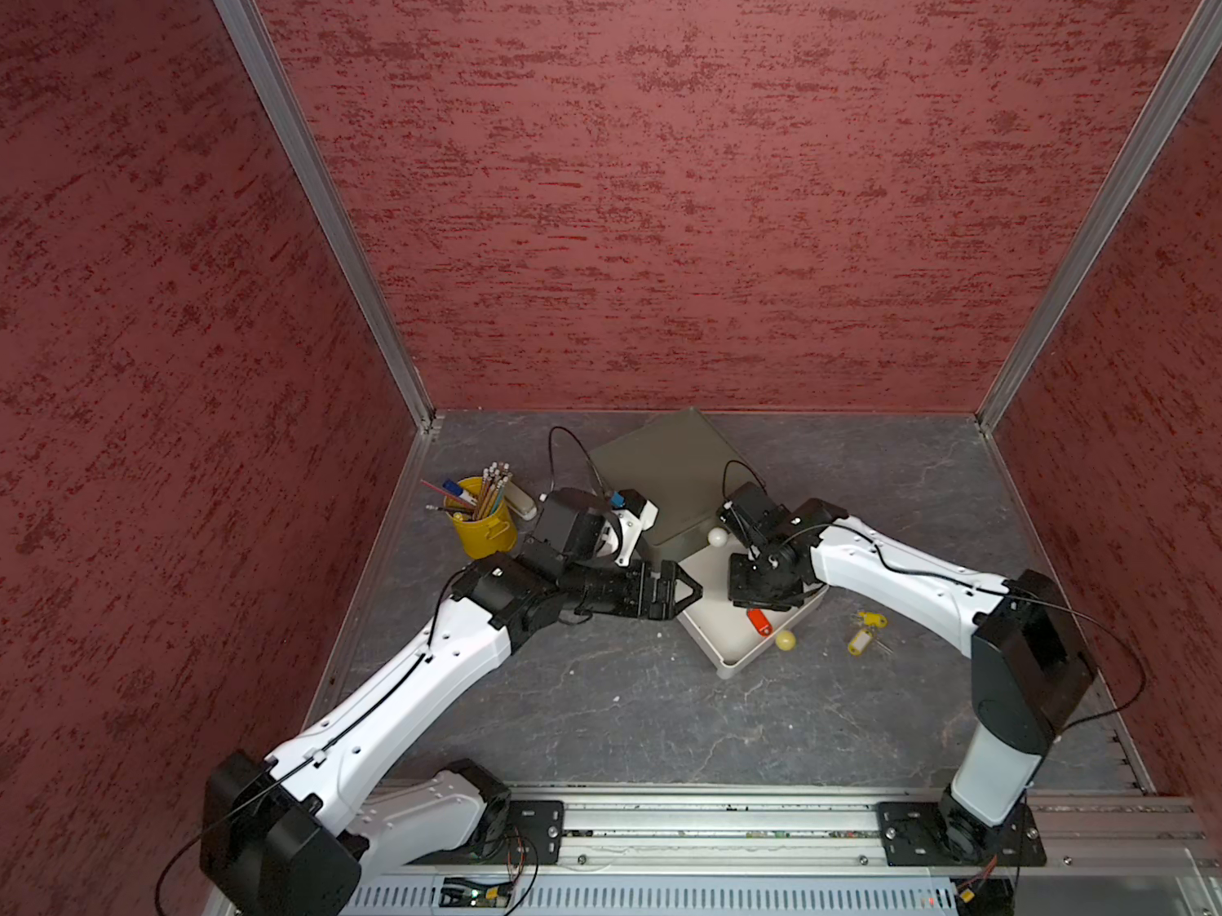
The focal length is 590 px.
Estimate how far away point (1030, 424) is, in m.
1.14
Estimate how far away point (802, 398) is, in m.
1.23
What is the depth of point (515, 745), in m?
0.83
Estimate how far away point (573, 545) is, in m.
0.59
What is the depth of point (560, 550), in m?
0.58
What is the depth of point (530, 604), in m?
0.53
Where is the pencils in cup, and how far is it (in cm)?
(479, 506), 93.7 cm
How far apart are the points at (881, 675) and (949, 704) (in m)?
0.10
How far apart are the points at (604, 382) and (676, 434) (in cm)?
35.4
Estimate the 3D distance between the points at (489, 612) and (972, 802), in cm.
54.8
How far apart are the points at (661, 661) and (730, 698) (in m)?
0.12
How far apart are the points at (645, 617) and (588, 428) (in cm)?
63.2
